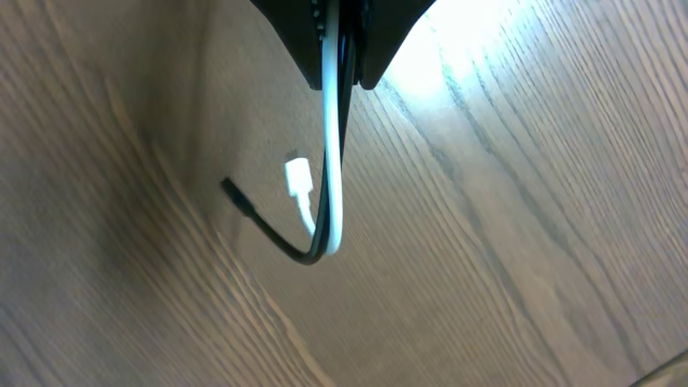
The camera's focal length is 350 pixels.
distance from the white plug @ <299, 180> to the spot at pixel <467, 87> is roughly 16.5 cm
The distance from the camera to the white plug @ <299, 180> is 30.1 cm.
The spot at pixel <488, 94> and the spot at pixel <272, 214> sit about 21.5 cm from each other.
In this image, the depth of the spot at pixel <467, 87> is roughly 30.1 cm.
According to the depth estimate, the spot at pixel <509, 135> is 30.9 cm from the camera.
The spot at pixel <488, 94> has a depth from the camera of 30.3 cm.
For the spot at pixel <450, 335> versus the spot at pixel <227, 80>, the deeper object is the spot at pixel <450, 335>.
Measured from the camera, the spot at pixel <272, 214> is 30.5 cm away.
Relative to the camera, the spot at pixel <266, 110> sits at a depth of 29.2 cm.
